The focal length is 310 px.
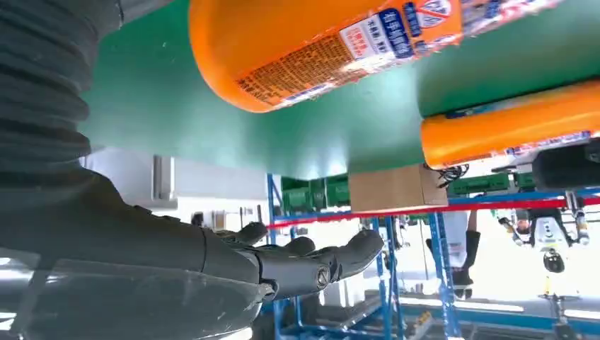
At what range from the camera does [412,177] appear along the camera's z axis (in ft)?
2.467

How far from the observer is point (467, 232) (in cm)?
248.6

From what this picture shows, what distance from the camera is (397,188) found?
77.2 centimetres

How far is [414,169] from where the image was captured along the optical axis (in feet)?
2.456

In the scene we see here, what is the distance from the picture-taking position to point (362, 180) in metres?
0.817
